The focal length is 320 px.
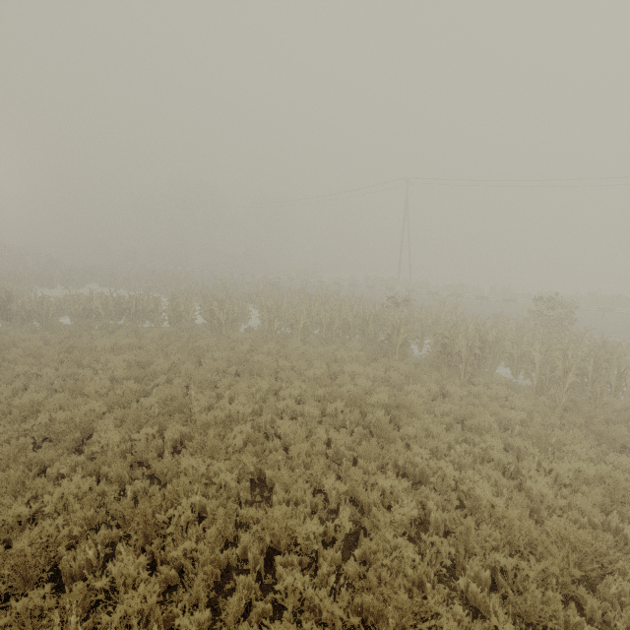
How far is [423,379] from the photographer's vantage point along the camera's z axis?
10969 millimetres

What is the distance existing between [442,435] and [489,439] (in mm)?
1081

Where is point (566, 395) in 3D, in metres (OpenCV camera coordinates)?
(8.04, 2.56, 10.07)

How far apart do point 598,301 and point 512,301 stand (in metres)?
6.35

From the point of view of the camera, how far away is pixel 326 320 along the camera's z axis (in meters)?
14.6

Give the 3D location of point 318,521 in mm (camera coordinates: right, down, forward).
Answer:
(54, 3245, 4957)

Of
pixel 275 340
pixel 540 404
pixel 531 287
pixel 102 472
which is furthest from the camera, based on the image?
pixel 531 287

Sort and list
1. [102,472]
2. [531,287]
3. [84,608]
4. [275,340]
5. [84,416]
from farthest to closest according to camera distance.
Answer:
1. [531,287]
2. [275,340]
3. [84,416]
4. [102,472]
5. [84,608]

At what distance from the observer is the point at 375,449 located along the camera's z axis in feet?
21.7

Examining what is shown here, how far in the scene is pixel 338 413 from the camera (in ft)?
27.0

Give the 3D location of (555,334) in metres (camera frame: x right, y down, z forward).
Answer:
(10.52, 0.84, 13.77)

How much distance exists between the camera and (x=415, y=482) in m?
6.38

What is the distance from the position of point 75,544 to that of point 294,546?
131 inches

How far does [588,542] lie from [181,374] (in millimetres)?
10005

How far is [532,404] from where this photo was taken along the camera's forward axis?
867cm

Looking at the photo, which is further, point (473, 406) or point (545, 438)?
point (473, 406)

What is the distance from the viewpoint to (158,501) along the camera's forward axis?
196 inches

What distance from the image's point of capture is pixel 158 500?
17.0 ft

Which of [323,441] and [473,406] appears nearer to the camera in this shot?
[323,441]

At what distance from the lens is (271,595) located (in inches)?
156

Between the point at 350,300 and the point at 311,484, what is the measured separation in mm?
14167
